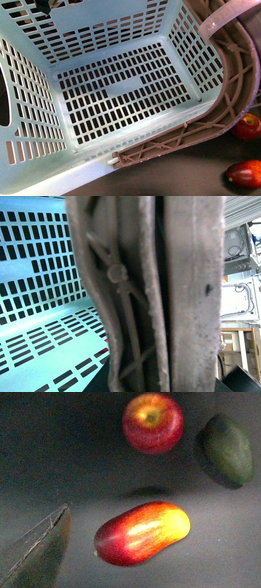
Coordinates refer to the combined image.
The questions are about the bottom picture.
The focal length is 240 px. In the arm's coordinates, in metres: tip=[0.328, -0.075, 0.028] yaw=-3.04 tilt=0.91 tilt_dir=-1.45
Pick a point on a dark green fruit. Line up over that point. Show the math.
Dark green fruit: pixel (227, 450)
Where the gripper would land: (159, 542)
Offset right in the image ≈ 0.087 m
Offset up in the image ≈ 0.112 m
Image right, in the arm's axes = (cos(yaw), sin(yaw)) = (cos(-3.04), sin(-3.04)) = (-0.995, -0.101)
Image up, in the arm's axes = (-sin(yaw), cos(yaw)) = (0.101, -0.995)
Move = offset right × image right + offset up × image up = 0.087 × (-0.995, -0.101) + 0.112 × (0.101, -0.995) = (-0.075, -0.120) m
Goal = tip + move = (0.328, -0.075) + (-0.075, -0.120) = (0.253, -0.195) m
Length of the move = √((-0.075)² + (-0.120)²) = 0.142 m
Lined up before the move (within 0.02 m)? 0.142 ≥ 0.02, so no
